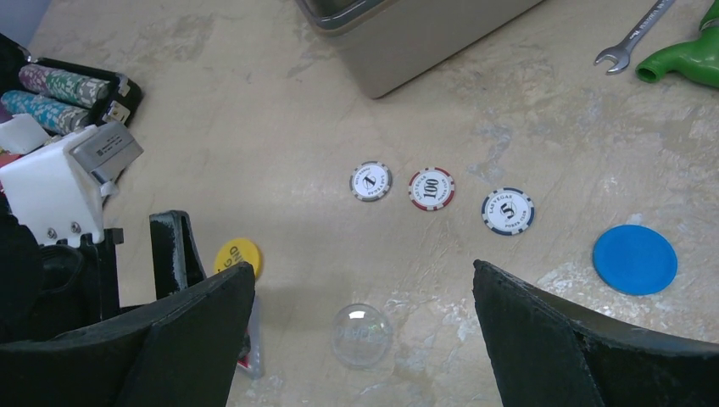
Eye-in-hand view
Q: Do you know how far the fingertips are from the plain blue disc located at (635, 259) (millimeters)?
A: Approx. 220 mm
